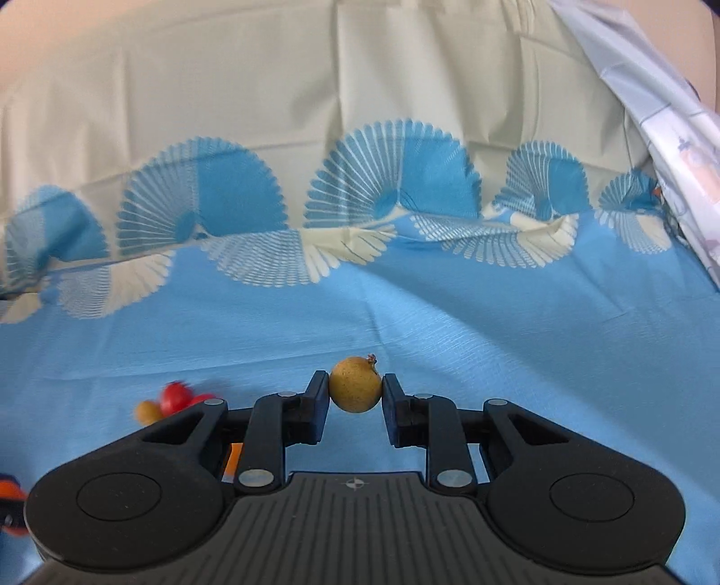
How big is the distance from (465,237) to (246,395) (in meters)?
0.341

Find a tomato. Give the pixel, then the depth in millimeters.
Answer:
(176, 396), 245 millimeters

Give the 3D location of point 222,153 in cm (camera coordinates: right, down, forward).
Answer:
(-18.8, -20.8, 41.4)

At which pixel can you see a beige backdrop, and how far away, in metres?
(315,90), 0.400 metres

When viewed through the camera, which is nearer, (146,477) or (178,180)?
(146,477)

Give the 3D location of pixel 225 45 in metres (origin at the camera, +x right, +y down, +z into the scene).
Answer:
(-0.183, -0.359, 0.343)

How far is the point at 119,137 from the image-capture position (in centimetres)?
36.2

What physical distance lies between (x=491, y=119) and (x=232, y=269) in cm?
43.6

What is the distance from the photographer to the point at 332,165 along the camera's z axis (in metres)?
0.449

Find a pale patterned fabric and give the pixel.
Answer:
(666, 135)

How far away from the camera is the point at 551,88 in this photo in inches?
17.14

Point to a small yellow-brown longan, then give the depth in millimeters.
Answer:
(354, 384), 124 millimeters

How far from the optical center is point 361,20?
0.355m

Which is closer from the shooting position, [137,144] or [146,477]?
[146,477]

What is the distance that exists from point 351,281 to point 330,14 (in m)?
0.385

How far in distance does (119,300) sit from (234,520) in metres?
0.456

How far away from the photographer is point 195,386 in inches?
10.94

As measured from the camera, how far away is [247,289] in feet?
1.275

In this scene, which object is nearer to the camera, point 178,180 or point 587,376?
point 587,376

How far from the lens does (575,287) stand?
356 mm

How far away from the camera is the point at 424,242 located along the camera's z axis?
43.0 centimetres
